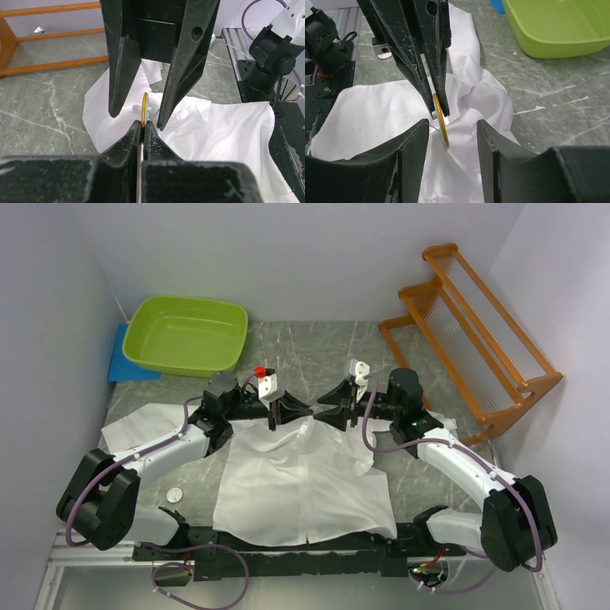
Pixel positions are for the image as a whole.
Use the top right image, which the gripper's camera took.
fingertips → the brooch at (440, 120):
1.6 cm
